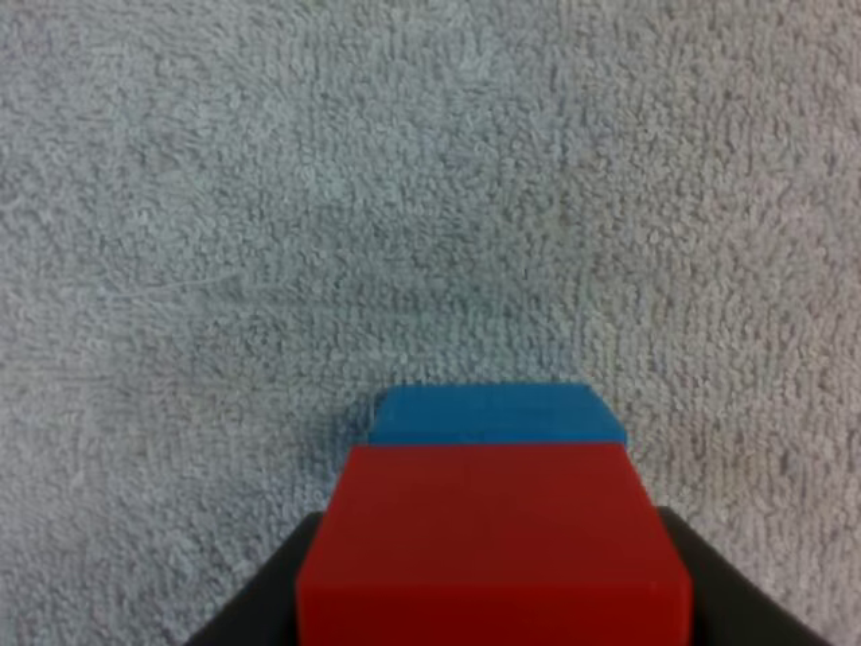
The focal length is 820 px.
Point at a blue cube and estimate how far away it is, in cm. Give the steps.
Location: (495, 413)
Opposite edges: (375, 415), (611, 412)
Apparent span = √((611 − 375)² + (415 − 412)²) = 236 px
True span ≈ 3.8 cm
Depth = focal length × true span / apparent span = 820 × 3.8 / 236 = 13.2 cm
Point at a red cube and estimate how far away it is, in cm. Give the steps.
Location: (493, 539)
Opposite edges: (314, 544), (671, 544)
Apparent span = 671 − 314 = 357 px
True span ≈ 4.0 cm
Depth = focal length × true span / apparent span = 820 × 4.0 / 357 = 9.2 cm
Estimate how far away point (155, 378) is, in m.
0.162
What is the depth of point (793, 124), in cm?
16.3
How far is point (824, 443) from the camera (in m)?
0.169
